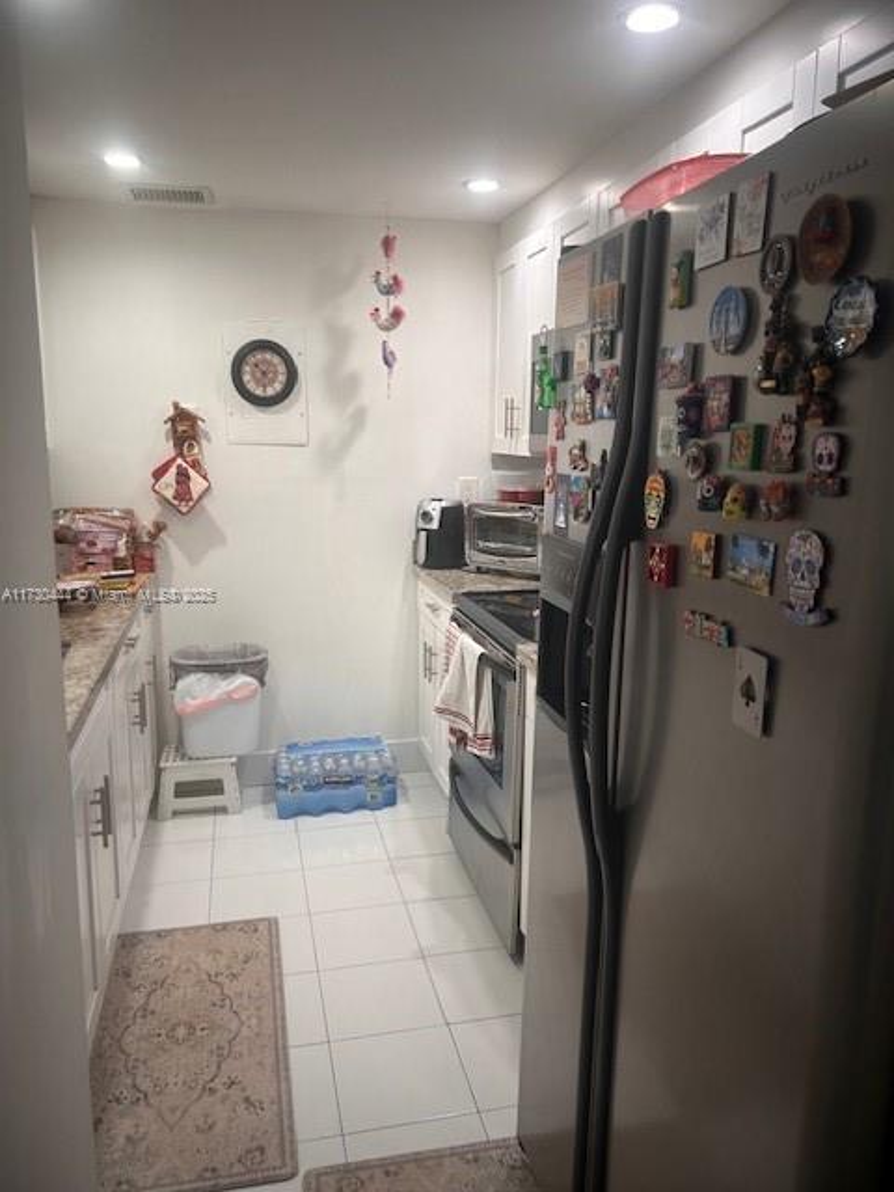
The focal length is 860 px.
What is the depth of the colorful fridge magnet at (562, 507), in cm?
160.1
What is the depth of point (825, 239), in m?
0.909
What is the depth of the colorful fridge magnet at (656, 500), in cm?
125.6
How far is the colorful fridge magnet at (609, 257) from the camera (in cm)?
139.4
